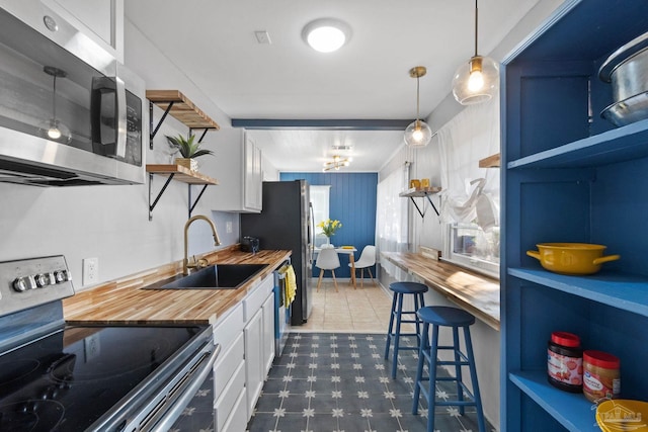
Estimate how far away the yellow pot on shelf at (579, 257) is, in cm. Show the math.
Edges: (527, 255), (619, 255)
Actual size: about 26.4 cm
Size in pixels = 619 - 527 = 92 px
Focal length: about 300 px
Distance from the camera = focal length * actual size / size in pixels = 300 * 26.4 / 92 = 86.1 cm
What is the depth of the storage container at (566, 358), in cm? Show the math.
Edges: (565, 331), (565, 390)
Actual size: about 18.1 cm
Size in pixels = 390 - 331 = 59 px
Distance from the camera = focal length * actual size / size in pixels = 300 * 18.1 / 59 = 92.0 cm
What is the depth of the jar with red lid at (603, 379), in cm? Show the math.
Edges: (596, 350), (596, 401)
Actual size: about 14.3 cm
Size in pixels = 401 - 350 = 51 px
Distance from the camera = focal length * actual size / size in pixels = 300 * 14.3 / 51 = 84.1 cm
